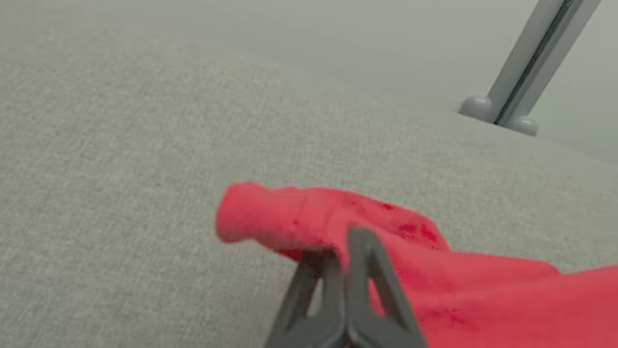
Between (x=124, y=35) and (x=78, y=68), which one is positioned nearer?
(x=78, y=68)

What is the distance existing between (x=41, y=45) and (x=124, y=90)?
0.071 m

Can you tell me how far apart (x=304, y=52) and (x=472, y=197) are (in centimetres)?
46.8

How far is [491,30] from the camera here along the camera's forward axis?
2.262ft

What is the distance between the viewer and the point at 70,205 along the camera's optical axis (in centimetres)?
25.0

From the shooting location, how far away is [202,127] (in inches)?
12.53

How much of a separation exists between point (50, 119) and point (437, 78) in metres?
0.552

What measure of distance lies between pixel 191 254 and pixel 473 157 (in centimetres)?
21.2

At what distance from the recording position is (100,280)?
222 millimetres

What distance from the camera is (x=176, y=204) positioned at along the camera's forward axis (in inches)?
10.39

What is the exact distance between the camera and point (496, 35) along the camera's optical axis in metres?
0.692

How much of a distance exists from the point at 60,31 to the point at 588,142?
26.34 inches

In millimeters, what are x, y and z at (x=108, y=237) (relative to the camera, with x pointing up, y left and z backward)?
(-27, 85, -240)

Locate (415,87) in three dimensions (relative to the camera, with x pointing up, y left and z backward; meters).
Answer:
(0.120, -0.147, -0.752)

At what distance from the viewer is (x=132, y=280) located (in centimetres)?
22.5

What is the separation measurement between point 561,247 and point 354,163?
130mm

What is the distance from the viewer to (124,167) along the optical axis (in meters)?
0.277

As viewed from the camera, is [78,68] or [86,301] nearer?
[86,301]

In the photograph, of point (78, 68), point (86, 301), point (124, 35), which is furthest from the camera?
point (124, 35)

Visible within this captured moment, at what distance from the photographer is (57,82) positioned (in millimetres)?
325

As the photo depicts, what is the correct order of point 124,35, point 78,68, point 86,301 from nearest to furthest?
point 86,301 < point 78,68 < point 124,35

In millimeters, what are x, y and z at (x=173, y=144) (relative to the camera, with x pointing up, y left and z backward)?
(16, 71, -300)
